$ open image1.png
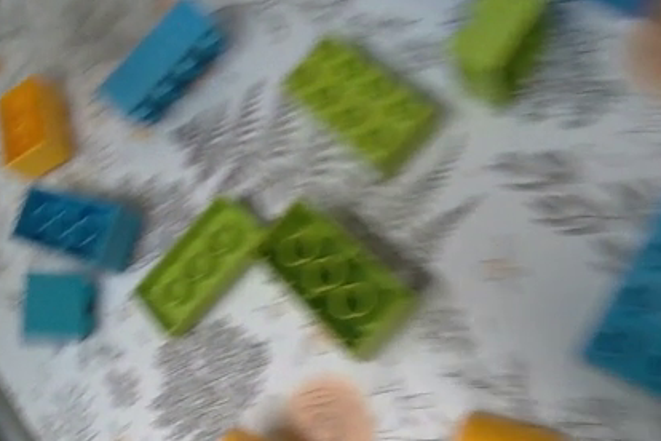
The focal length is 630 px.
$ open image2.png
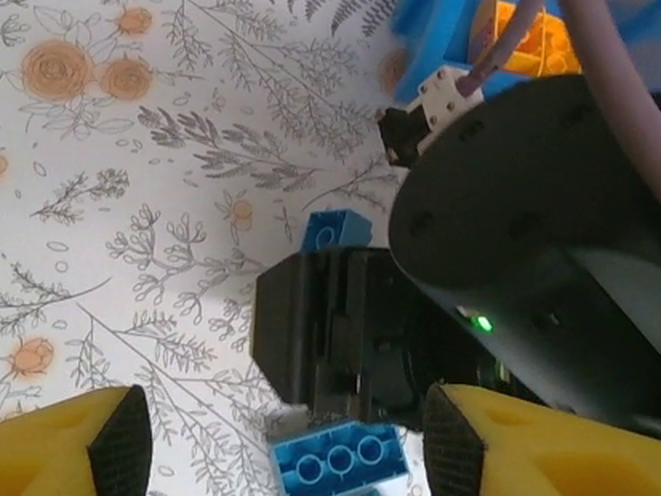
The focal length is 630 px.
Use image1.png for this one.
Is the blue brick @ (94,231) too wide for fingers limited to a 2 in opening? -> No
